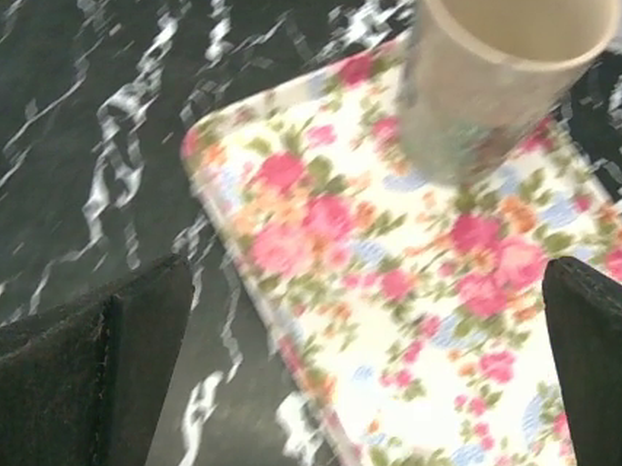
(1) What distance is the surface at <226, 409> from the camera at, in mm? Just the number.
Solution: 339
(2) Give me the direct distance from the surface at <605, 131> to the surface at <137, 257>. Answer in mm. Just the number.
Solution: 307
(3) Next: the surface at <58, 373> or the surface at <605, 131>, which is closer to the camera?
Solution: surface at <58, 373>
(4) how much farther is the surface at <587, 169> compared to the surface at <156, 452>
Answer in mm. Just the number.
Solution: 62
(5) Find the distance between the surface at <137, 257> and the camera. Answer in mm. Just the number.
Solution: 364
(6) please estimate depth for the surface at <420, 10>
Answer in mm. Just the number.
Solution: 271
